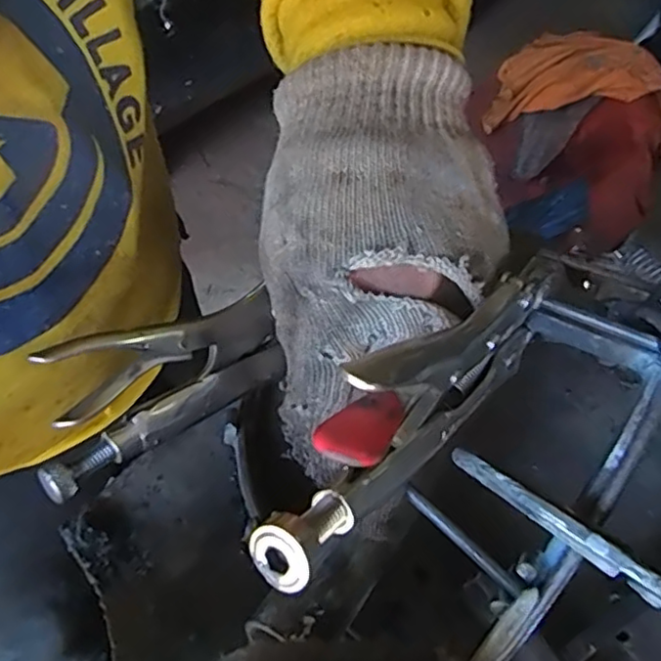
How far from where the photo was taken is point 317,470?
0.809 ft

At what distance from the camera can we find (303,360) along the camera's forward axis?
0.219 meters

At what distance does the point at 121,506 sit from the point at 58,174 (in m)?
0.155

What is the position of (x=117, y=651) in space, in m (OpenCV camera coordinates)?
(-0.086, 0.131, 0.258)

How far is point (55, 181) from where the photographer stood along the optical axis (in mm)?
230

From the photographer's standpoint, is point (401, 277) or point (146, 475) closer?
point (401, 277)

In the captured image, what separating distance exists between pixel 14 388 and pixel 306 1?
0.196 metres

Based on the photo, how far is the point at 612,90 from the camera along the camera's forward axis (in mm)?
1387

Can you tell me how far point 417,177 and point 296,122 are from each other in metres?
0.051

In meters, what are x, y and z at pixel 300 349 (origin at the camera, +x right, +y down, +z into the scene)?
(-0.010, 0.007, 0.221)

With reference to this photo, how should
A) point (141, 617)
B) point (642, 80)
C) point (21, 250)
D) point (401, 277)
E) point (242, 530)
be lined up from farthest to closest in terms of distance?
1. point (642, 80)
2. point (242, 530)
3. point (141, 617)
4. point (21, 250)
5. point (401, 277)

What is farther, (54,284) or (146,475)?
(146,475)

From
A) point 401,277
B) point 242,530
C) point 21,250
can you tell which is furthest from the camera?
point 242,530

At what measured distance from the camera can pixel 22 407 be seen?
0.284 m

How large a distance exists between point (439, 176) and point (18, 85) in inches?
5.43

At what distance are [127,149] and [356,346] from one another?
0.127 metres

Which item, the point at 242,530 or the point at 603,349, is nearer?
the point at 603,349

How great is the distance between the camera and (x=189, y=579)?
0.282m

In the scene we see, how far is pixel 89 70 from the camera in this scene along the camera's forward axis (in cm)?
23.1

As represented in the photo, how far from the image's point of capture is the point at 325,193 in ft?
0.695

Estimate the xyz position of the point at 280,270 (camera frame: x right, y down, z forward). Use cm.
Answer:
(-1.9, -2.2, 23.8)

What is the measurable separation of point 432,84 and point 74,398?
0.217m

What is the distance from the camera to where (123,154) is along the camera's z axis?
25.5 cm
